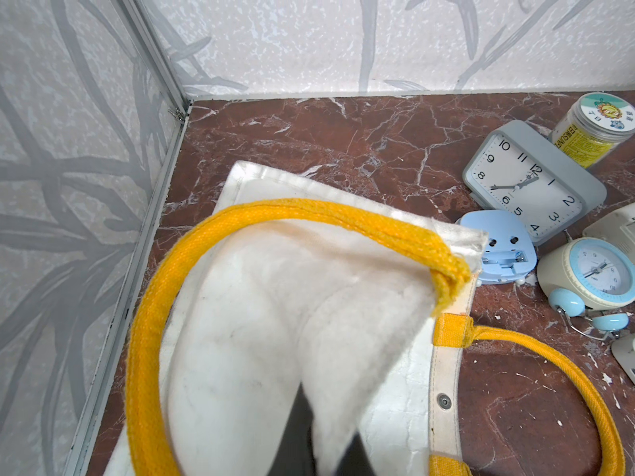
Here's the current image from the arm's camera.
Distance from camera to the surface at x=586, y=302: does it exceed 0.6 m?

no

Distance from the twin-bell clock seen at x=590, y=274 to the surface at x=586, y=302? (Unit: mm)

Roughly 35 mm.

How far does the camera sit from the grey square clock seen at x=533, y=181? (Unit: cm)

About 35 cm.

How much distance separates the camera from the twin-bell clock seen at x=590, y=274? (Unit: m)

0.32 m, roughly.

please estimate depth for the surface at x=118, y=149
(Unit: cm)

The camera is 43 cm from the surface at x=118, y=149.

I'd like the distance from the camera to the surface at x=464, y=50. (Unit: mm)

Roughly 503 mm.

